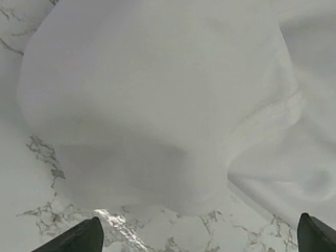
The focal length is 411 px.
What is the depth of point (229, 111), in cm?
23.5
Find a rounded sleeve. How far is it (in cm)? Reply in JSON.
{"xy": [154, 78], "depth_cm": 19.6}
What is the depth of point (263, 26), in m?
0.236
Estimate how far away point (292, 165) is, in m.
0.294
